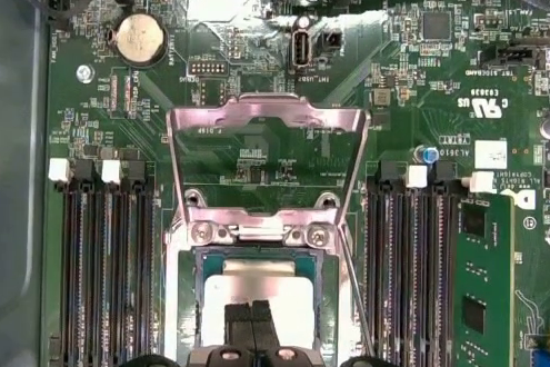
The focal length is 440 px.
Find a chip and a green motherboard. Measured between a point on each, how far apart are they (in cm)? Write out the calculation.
Chip: pixel (437, 21), depth ≈ 18.2 cm
Green motherboard: pixel (155, 88), depth ≈ 18.5 cm
Offset in the image plane ≈ 12.1 cm
Depth offset = 18.5 − 18.2 = 0.3 cm
Straight-line distance = √(offset in the image plane² + depth offset²) = √(12.1² + 0.3²) = 12.1 cm
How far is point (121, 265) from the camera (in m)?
0.18
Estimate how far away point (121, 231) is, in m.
0.18
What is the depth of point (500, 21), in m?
0.18
